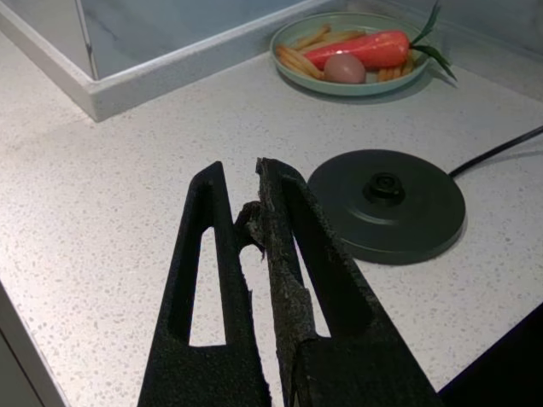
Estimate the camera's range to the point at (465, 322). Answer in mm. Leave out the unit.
435
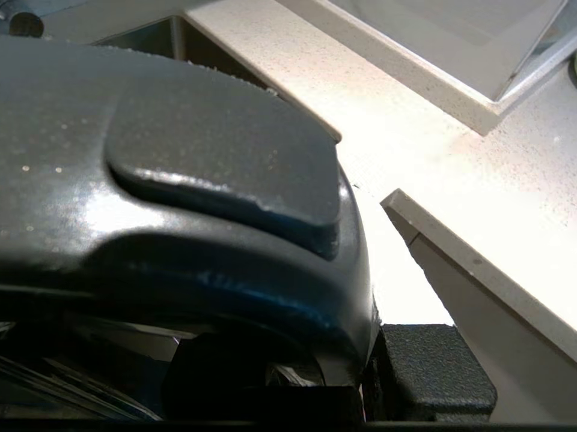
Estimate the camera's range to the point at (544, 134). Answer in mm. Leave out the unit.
610
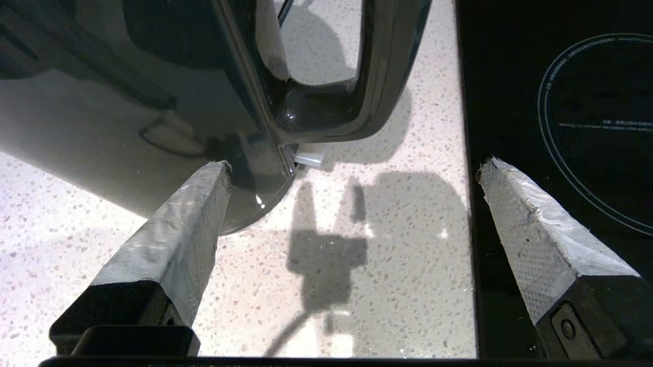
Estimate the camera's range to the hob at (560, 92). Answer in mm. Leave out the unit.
285
